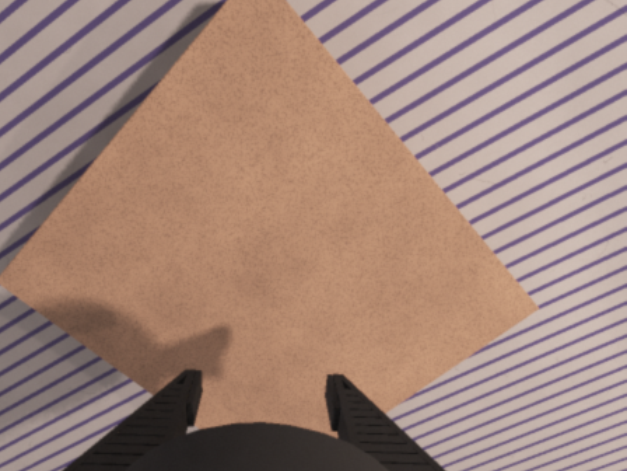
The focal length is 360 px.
> Gripper-to-spot at [137, 290] alignment offset, please.
76 mm to the left and 3 mm up, then it's aligned.
> Would moving the gripper 200 mm in its pointing direction leave it still before the box seen at [265, 236]?
no
> Compute the distance along the gripper's forward axis from the finger tips to the spot at [238, 101].
The spot at [238, 101] is 73 mm ahead.
